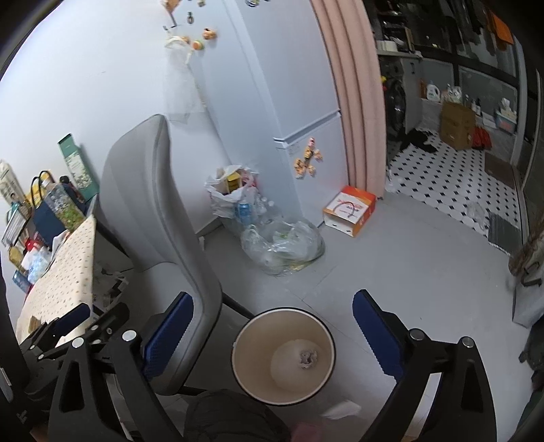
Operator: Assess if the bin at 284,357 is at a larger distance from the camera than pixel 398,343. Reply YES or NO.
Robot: YES
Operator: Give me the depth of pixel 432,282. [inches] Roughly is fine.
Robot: 30 inches
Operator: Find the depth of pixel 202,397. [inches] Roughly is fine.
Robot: 12 inches
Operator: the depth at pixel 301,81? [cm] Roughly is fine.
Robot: 69 centimetres
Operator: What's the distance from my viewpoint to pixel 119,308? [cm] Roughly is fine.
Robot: 14 centimetres
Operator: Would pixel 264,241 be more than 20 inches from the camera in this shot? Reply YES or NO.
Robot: YES
